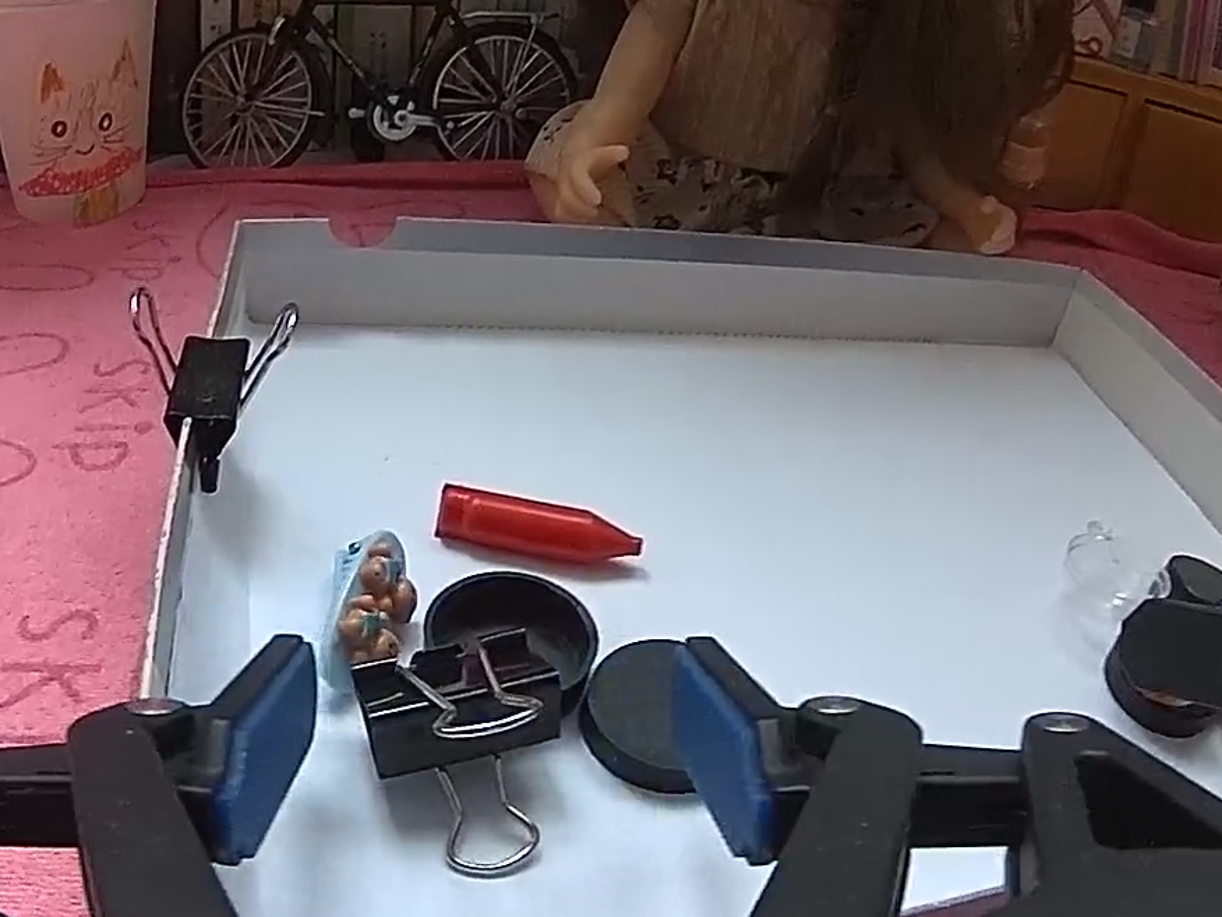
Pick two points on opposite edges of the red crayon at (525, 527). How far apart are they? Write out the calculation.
Real size ≈ 4.7 cm
Edge pixels: (438, 510), (642, 550)
Size in pixels = √((642 − 438)² + (550 − 510)²) = 208 px
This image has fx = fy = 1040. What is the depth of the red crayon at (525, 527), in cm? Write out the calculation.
Depth = focal length × real size ÷ size in pixels = 1040 × 4.7 ÷ 208 = 23.5 cm
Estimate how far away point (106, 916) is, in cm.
6.3
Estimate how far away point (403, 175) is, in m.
0.425
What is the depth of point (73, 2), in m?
0.317
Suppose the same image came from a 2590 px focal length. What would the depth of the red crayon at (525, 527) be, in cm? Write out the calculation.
Depth = focal length × real size ÷ size in pixels = 2590 × 4.7 ÷ 208 = 58.5 cm
